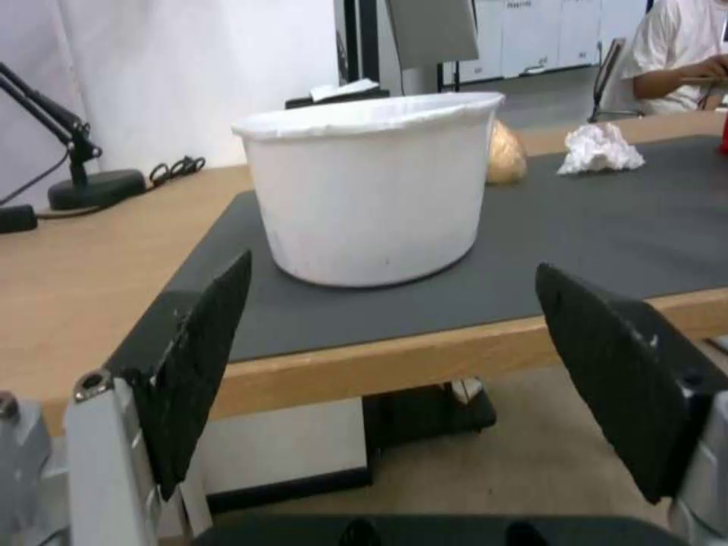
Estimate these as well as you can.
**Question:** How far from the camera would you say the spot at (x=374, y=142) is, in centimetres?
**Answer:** 22.6 cm.

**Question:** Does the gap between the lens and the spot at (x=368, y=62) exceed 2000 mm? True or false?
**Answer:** False.

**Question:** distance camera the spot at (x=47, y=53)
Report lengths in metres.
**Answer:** 0.702 m.

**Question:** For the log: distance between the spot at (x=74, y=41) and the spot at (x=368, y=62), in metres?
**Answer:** 0.624 m.

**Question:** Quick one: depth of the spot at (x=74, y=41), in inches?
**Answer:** 28.7 in.

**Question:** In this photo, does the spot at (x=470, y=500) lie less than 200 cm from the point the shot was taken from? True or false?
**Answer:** True.

